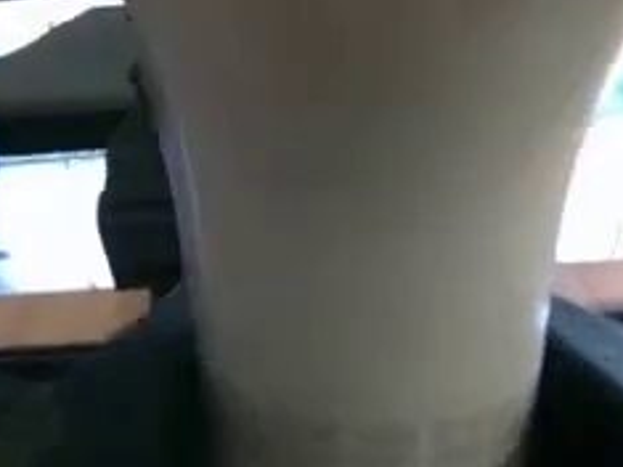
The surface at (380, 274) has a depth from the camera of 72 mm.
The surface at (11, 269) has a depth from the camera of 2478 mm.
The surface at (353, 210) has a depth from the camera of 70 mm.
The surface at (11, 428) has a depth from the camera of 67 mm.
